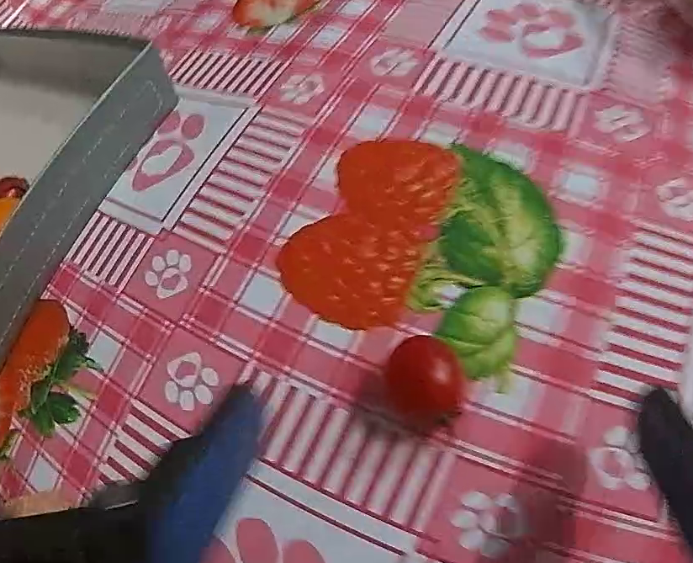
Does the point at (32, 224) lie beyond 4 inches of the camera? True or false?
true
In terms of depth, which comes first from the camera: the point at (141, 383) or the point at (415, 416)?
point at (415, 416)
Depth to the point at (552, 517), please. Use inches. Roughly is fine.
5
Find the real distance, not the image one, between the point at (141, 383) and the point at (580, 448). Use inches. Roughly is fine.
5
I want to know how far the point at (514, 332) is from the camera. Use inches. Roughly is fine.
6
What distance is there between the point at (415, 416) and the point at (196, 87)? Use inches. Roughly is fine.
7
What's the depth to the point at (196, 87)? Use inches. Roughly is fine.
9
